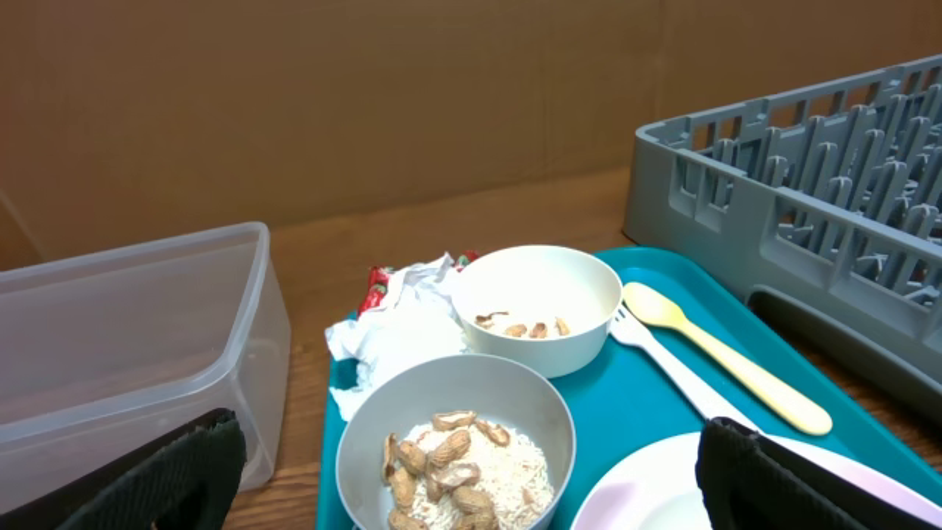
Input: is the napkin @ (406, 331) on the gripper's right side
Output: No
Input: What's the range from the camera to the napkin @ (406, 331)? Roughly is fine.
Output: Roughly 32cm.
